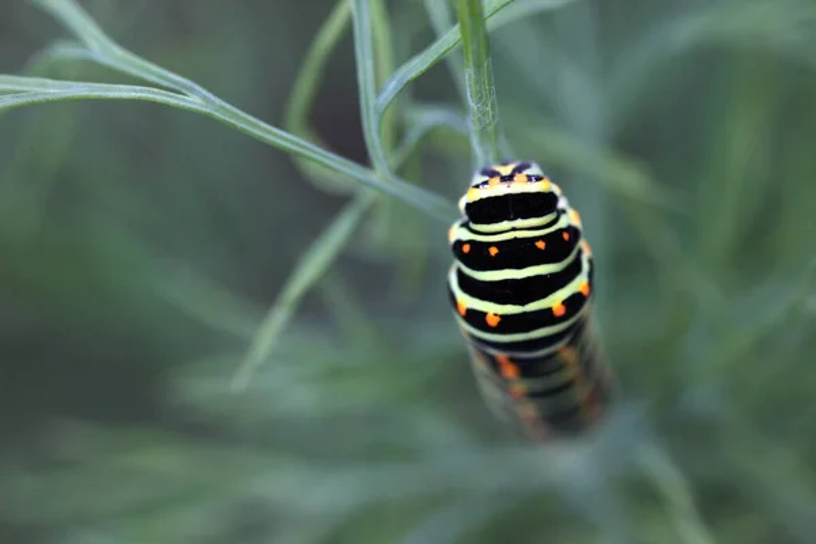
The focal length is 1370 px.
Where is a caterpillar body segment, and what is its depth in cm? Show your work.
Pixel: (527, 303)
Edge pixels: (499, 165), (554, 437)
Size in pixels = sqrt((554 - 499)^2 + (437 - 165)^2) = 278 px
Actual size: about 1.7 cm
Distance from the camera = focal length * actual size / size in pixels = 1370 * 1.7 / 278 = 8.4 cm
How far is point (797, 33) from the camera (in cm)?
10.7
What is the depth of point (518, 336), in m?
0.086
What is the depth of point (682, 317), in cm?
11.8
